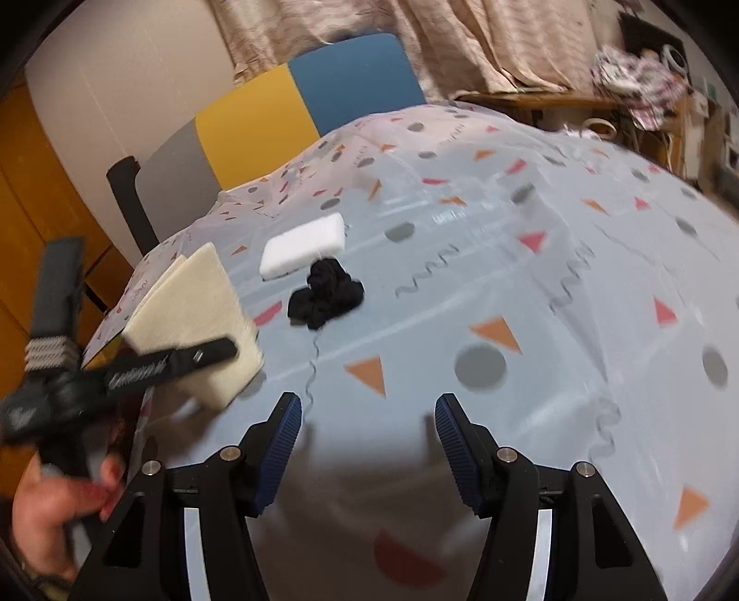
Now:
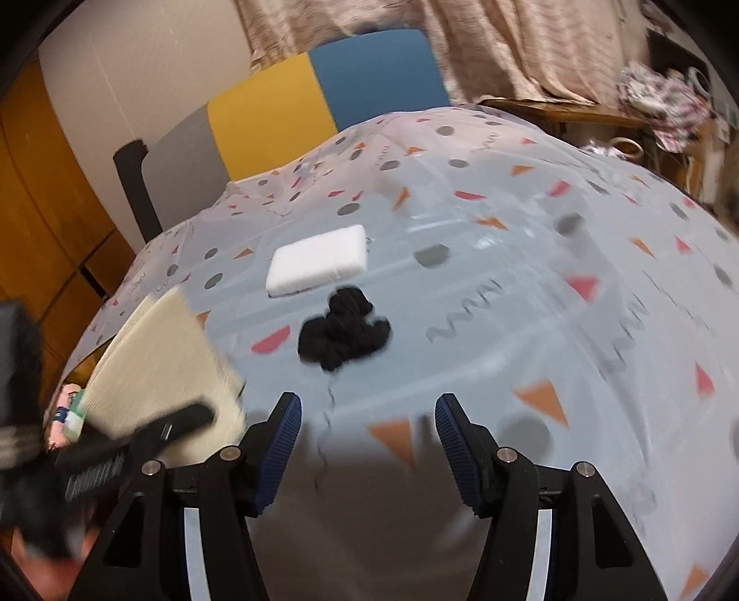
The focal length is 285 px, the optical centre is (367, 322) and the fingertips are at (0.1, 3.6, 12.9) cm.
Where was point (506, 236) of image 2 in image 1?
[465, 210]
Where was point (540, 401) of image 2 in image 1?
[493, 333]
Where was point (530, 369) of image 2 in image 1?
[483, 309]
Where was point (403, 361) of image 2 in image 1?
[375, 314]
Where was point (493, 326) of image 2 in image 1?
[451, 280]
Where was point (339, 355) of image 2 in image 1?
[321, 312]
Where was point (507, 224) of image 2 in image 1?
[467, 200]
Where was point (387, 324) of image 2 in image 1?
[360, 285]
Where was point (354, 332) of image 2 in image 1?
[331, 289]
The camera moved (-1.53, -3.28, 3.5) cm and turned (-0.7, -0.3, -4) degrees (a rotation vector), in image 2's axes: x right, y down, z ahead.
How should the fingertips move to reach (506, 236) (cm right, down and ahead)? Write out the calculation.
Match in image 1: (465, 210)
Lens distortion: too large to triangulate
Estimated depth ≈ 22.3 cm
Right of the camera ≈ 12.4 cm
Down from the camera ≈ -7.6 cm
From the fingertips = (right, down, depth) - fingertips = (12.4, -7.6, 22.3) - (0.1, 3.6, 12.9) = (12.3, -11.2, 9.4) cm
Between the fingers? no
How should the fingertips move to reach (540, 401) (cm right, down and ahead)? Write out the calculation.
Match in image 1: (493, 333)
Lens distortion: too large to triangulate
Estimated depth ≈ 13.0 cm
Right of the camera ≈ 9.5 cm
Down from the camera ≈ 4.3 cm
From the fingertips = (right, down, depth) - fingertips = (9.5, 4.3, 13.0) - (0.1, 3.6, 12.9) = (9.4, 0.7, 0.1) cm
Between the fingers? no
